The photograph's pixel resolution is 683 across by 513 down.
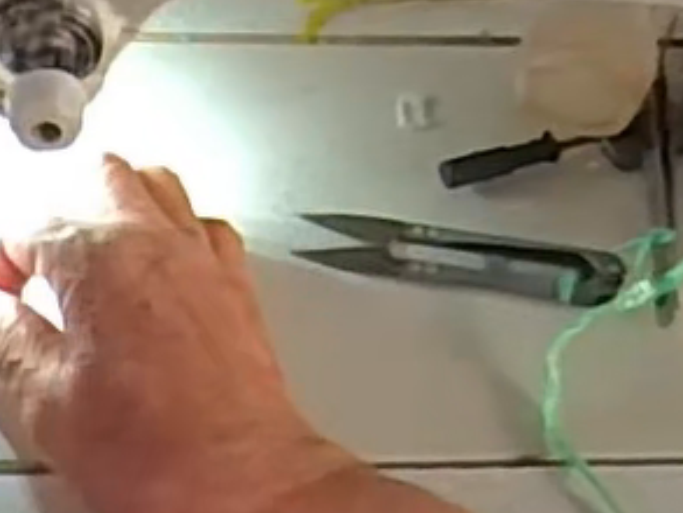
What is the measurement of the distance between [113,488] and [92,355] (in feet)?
0.106

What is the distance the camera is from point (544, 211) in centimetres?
44.7

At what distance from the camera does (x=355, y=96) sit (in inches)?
18.84

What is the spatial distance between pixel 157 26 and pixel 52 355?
17.7cm

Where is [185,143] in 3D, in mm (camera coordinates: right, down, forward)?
(-52, -38, 452)

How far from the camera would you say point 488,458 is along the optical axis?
0.395 metres

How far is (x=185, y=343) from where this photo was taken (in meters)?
0.337

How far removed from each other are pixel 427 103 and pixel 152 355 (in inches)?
7.09

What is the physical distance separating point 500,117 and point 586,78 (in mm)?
31

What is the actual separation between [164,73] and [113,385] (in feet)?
0.582

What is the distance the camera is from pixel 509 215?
446 mm

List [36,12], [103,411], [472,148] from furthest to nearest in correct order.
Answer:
[472,148] → [103,411] → [36,12]

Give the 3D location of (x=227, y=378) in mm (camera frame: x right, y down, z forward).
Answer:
(-28, 30, 337)

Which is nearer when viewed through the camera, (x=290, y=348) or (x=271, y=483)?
(x=271, y=483)

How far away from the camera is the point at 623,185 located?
1.493 ft

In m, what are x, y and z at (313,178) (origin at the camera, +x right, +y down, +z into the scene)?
(-0.009, -0.026, 0.449)

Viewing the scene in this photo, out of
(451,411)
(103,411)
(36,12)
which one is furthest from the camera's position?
(451,411)

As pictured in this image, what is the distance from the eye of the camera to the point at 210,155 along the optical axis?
0.451 m

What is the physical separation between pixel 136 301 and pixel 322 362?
83mm

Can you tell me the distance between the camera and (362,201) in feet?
1.459

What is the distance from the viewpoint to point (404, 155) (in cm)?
45.9
